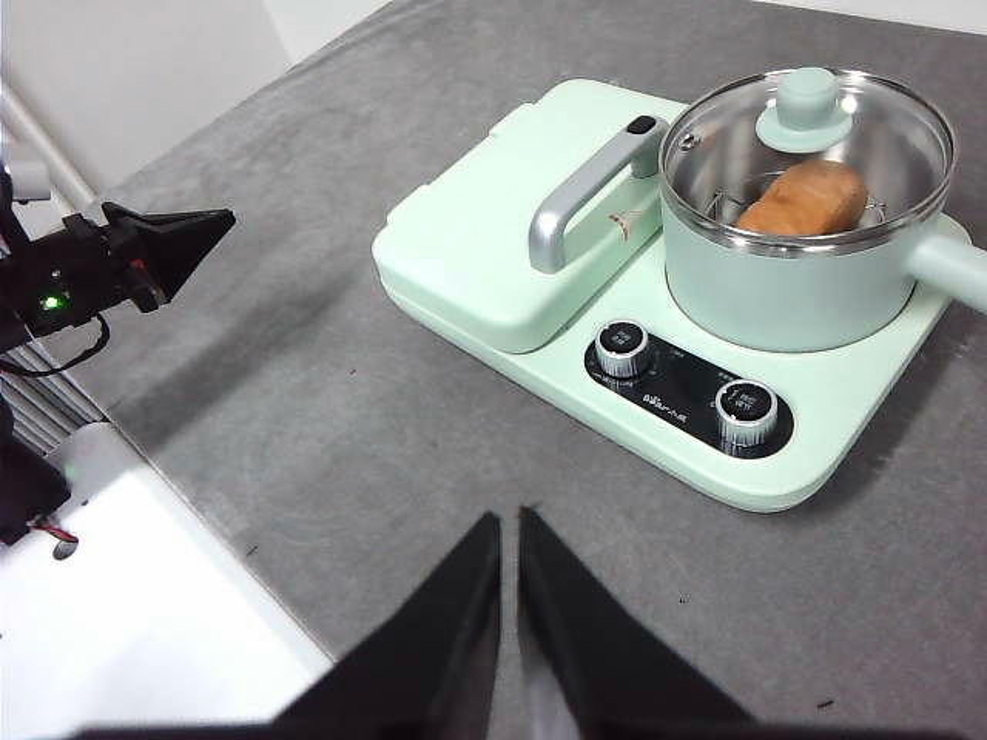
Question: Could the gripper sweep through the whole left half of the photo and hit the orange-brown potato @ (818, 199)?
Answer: no

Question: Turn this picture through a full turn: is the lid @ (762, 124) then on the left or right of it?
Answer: right

